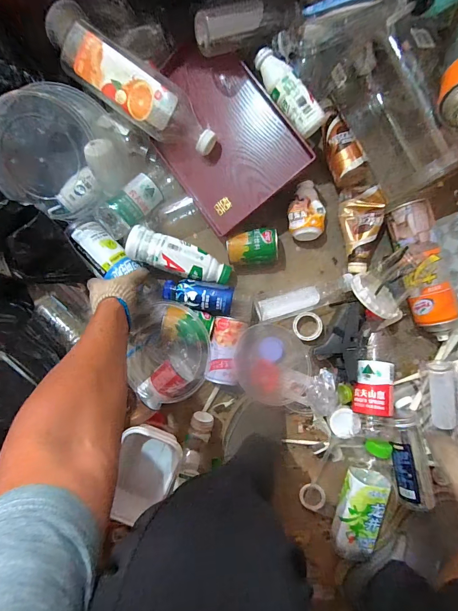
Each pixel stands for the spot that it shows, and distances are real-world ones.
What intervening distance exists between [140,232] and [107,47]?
276 mm

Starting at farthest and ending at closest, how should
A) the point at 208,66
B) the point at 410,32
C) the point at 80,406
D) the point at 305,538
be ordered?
the point at 305,538, the point at 208,66, the point at 410,32, the point at 80,406

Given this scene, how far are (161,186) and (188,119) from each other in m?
0.125

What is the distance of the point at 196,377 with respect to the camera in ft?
1.894

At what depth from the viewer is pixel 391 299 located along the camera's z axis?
0.586 meters

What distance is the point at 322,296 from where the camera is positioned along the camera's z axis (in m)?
0.616

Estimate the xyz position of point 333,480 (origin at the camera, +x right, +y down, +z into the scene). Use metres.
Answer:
(0.196, 0.327, 0.605)

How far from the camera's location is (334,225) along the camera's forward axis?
0.615 m

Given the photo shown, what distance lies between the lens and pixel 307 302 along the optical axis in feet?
2.003

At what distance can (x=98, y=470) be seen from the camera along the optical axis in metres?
0.270

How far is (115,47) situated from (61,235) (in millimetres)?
301

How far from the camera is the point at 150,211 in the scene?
0.602 m

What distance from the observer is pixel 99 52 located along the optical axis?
49.1cm

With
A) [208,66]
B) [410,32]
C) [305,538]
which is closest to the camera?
[410,32]

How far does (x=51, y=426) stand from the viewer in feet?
0.927

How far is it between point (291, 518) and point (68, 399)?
0.517m

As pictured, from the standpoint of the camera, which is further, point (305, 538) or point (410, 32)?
point (305, 538)

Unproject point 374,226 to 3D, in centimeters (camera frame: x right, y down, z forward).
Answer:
(26.0, -14.0, 57.8)

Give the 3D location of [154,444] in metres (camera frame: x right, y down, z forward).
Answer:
(-0.139, 0.257, 0.598)

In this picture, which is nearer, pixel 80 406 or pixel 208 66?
pixel 80 406

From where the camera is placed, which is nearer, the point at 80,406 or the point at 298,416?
the point at 80,406

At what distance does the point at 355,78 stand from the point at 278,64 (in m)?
0.176

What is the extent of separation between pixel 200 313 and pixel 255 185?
24.4 centimetres
